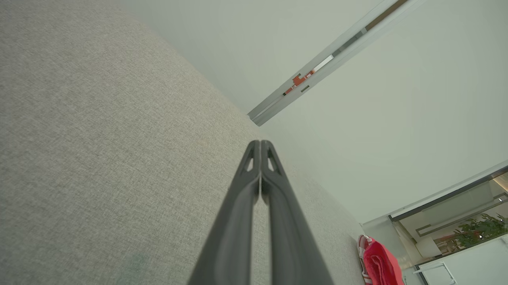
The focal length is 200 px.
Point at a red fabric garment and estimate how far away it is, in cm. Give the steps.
Position in the image: (380, 260)
Edge pixels: (366, 270), (395, 258)
Size in the image = sqrt((395 - 366)**2 + (270 - 258)**2) = 31 px
Real size ~ 7.3 cm
Depth = focal length * real size / size in the image = 200 * 7.3 / 31 = 47.1 cm
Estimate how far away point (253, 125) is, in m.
0.471
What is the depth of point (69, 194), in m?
0.143
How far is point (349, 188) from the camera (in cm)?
101.8
